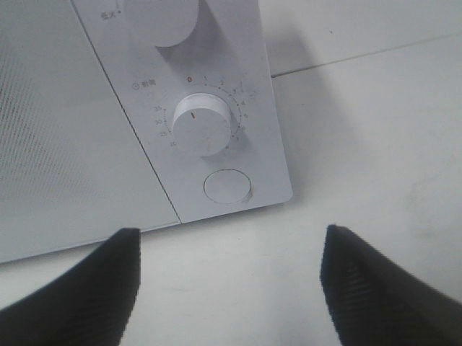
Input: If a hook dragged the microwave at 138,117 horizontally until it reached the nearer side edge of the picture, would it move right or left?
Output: Left
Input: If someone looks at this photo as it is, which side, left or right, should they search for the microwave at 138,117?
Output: Left
